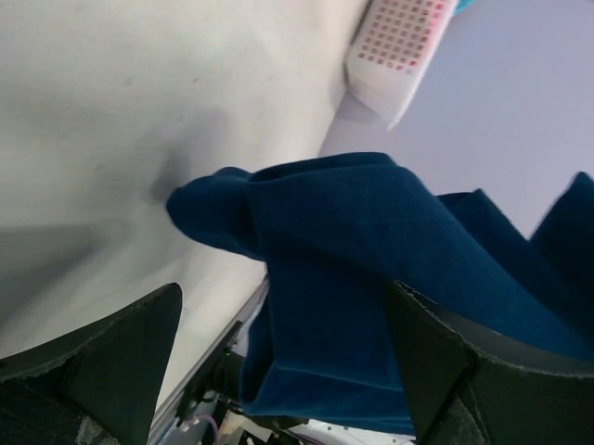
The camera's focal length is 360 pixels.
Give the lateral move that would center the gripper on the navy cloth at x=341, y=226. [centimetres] 2.4 cm to the right
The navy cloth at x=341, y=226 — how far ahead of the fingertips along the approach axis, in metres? 0.016 m
